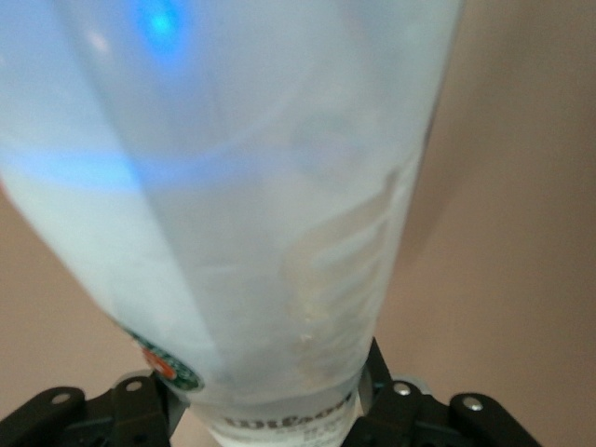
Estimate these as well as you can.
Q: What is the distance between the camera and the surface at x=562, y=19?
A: Roughly 24.9 centimetres
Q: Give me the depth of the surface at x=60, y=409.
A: Roughly 9.8 centimetres
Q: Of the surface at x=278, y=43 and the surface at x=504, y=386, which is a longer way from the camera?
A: The surface at x=504, y=386
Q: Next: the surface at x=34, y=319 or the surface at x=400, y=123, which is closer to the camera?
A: The surface at x=400, y=123
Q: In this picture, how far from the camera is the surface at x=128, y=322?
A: Roughly 12.2 centimetres
